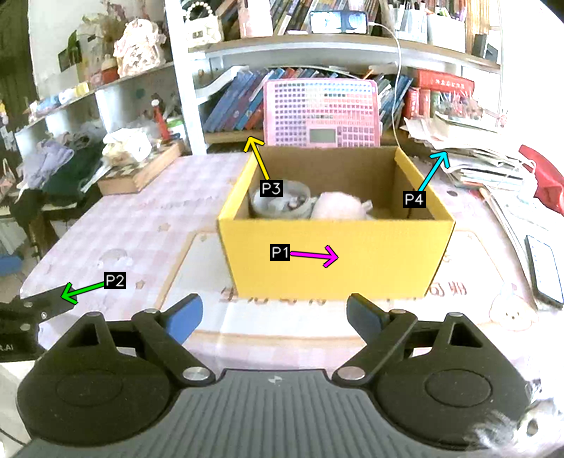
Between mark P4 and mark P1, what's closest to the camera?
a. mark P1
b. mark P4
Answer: a
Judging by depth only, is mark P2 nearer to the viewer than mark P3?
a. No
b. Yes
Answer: b
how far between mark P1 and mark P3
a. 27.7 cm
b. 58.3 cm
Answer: b
